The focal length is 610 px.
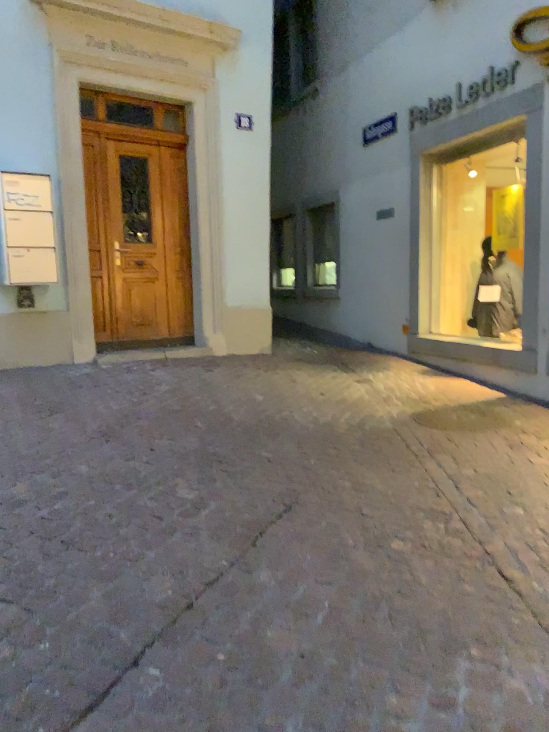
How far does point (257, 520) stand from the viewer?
275 centimetres

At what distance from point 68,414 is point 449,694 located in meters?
2.98

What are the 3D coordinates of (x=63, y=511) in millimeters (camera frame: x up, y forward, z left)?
(-683, 2695, 935)

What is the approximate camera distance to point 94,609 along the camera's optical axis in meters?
2.03

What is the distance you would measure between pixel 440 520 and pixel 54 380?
3294 mm

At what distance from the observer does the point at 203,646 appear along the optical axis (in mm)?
1883

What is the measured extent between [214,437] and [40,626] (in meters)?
1.94

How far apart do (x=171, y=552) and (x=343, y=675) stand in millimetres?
895

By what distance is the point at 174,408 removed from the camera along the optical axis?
4.30m

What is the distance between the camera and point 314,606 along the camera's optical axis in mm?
2129

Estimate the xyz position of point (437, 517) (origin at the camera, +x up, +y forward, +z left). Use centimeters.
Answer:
(-76, 289, -78)

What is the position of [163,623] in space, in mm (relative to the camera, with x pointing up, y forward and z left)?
(-864, 1976, 359)

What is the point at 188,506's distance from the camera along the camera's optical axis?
284 centimetres

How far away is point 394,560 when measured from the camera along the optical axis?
2.47 metres

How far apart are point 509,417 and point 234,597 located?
3.01 metres

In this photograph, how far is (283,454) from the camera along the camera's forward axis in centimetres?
360

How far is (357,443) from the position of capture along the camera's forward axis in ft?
12.7

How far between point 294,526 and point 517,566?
3.08 feet
